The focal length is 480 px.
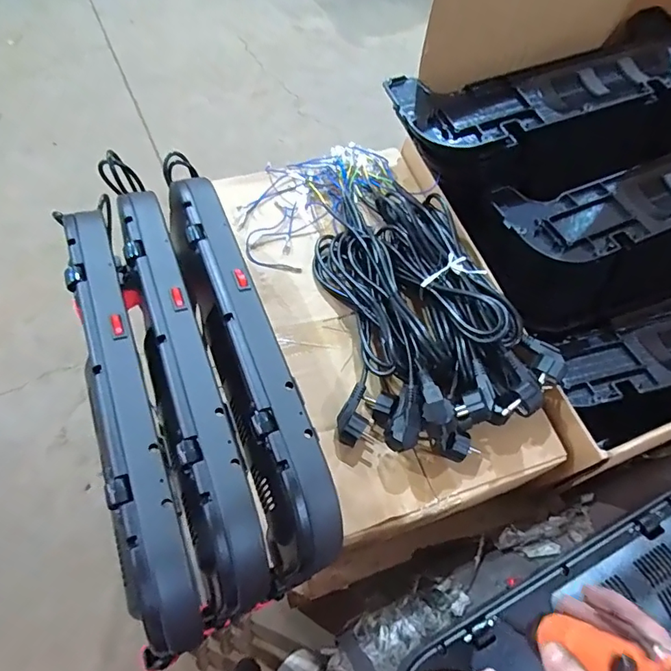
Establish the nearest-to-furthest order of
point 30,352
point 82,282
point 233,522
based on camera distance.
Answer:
point 233,522, point 82,282, point 30,352

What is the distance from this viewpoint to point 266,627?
124.4cm

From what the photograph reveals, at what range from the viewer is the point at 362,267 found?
0.660m

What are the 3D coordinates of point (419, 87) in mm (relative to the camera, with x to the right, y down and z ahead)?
(123, -361, 704)

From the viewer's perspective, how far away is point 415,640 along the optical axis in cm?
52.2

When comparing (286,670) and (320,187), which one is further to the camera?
(286,670)

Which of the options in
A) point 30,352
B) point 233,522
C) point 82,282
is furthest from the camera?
point 30,352

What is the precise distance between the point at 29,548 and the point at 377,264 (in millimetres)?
1389

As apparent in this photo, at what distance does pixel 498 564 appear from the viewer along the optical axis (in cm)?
57.6

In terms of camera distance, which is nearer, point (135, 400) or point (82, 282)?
point (135, 400)

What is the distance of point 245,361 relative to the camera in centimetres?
46.8

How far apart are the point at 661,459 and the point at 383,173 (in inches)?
22.36

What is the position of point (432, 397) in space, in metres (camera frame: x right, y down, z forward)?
(0.104, 0.066, 0.516)

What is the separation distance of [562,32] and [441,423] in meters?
0.658

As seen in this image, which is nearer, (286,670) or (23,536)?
(286,670)

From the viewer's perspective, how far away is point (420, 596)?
1.829ft

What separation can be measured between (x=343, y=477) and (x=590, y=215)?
19.70 inches

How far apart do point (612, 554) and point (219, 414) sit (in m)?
0.452

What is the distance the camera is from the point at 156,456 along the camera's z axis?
16.85 inches

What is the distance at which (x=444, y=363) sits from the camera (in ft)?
1.884

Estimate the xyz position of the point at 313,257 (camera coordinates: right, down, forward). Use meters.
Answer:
(-0.031, -0.111, 0.691)

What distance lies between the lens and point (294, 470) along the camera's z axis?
16.64 inches

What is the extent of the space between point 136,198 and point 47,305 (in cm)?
131.2
